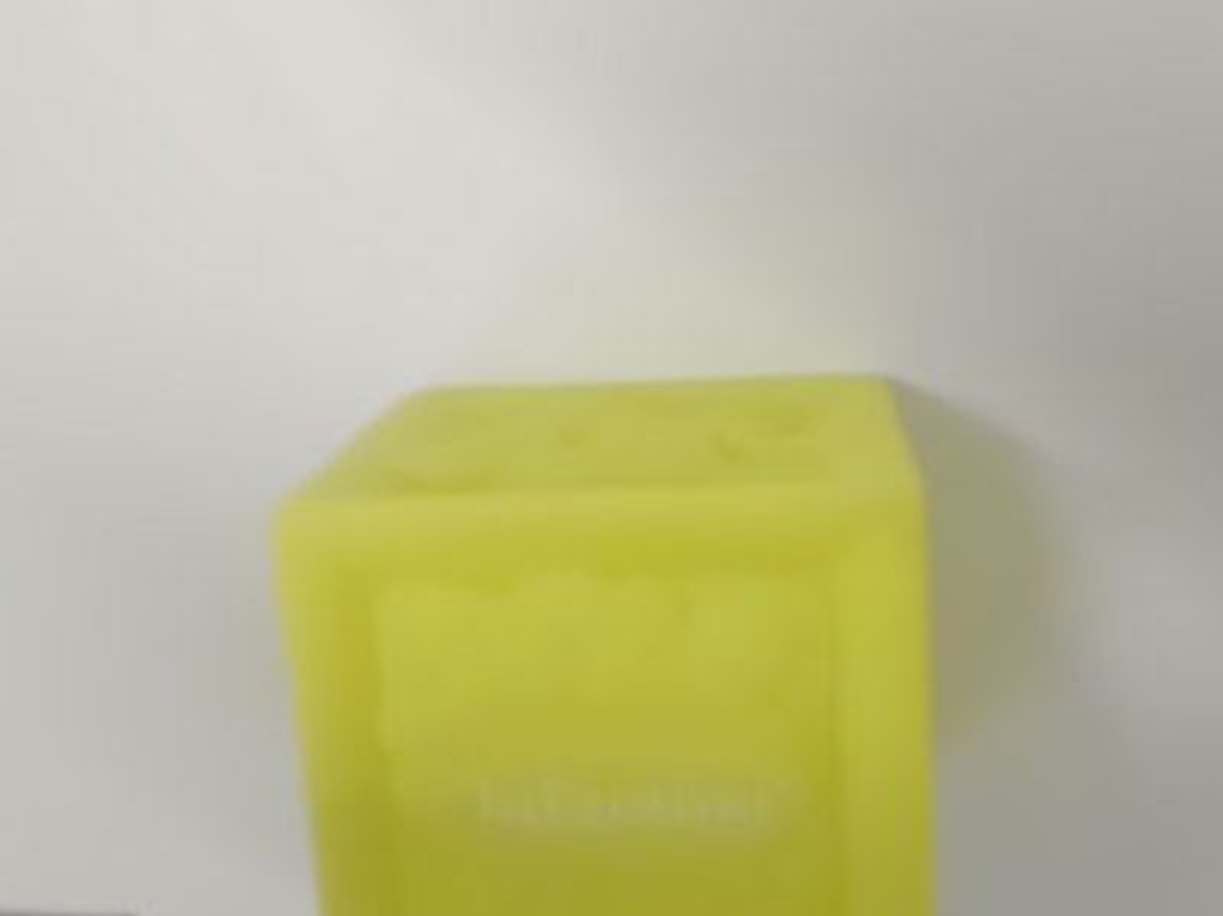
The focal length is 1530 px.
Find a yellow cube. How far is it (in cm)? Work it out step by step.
Location: (605, 623)
Endpoints: (301, 740), (926, 721)
Span in the image = √((926 - 301)² + (740 - 721)²) = 625 px
Physical span ≈ 5.5 cm
Depth = focal length × physical span / span in the image = 1530 × 5.5 / 625 = 13.5 cm
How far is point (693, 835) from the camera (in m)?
0.137
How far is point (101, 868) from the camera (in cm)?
19.3
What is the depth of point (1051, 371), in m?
0.177
